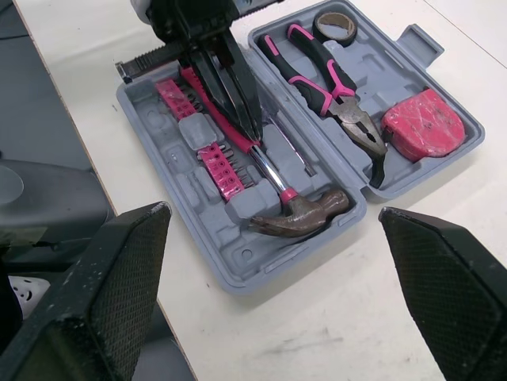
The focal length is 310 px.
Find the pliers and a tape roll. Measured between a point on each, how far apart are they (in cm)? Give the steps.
Pliers: pixel (338, 105), depth ≈ 26.1 cm
Tape roll: pixel (326, 21), depth ≈ 30.8 cm
Gap in the image plane ≈ 9.8 cm
Depth gap = 30.8 - 26.1 = 4.7 cm
Distance = √(gap in the image plane² + depth gap²) = √(9.8² + 4.7²) = 10.9 cm
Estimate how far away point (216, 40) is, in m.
0.209
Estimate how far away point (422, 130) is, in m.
0.247
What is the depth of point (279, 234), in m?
0.214
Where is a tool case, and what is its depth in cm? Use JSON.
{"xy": [386, 67], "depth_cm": 28.6}
